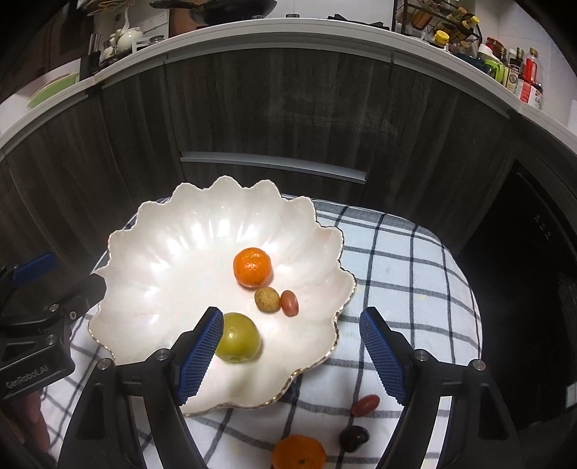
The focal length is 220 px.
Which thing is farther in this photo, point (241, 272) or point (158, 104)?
point (158, 104)

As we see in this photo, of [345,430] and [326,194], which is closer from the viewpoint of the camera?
[345,430]

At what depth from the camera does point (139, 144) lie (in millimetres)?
598

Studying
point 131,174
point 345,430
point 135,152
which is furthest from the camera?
point 131,174

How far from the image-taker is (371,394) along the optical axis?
17.9 cm

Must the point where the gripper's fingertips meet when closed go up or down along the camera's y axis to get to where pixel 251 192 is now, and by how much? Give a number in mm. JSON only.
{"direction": "up", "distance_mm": 112}

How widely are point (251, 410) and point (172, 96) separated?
2.380ft

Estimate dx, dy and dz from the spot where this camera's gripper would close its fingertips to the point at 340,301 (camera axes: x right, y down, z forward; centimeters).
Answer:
(4.3, 1.1, 6.2)

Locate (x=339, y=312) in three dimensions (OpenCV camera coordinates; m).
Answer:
(0.041, 0.055, 0.183)

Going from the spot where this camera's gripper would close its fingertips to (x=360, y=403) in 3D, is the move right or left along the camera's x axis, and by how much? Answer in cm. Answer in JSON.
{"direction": "right", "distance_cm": 6.4}

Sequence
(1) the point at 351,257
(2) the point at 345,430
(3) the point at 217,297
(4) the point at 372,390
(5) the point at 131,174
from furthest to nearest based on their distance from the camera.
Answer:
(5) the point at 131,174, (1) the point at 351,257, (3) the point at 217,297, (4) the point at 372,390, (2) the point at 345,430

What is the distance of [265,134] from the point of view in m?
0.529

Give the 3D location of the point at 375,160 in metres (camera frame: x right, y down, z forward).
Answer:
(0.217, -0.228, 0.514)

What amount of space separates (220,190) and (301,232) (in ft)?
0.423

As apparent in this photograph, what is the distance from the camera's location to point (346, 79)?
37.8cm

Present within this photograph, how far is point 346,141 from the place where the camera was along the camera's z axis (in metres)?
0.499

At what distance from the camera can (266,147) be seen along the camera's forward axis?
0.557 meters

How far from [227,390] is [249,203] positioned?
0.229 metres

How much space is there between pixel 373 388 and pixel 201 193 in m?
0.321

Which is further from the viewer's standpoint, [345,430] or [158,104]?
[158,104]

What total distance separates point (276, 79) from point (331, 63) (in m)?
0.134

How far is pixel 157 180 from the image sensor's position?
2.352 feet

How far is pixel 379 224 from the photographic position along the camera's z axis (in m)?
0.337

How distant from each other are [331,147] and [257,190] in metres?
0.327

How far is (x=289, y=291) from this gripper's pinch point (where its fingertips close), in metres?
0.107

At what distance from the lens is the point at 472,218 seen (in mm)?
530

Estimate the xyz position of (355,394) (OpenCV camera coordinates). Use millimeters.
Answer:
(63, 145, 180)
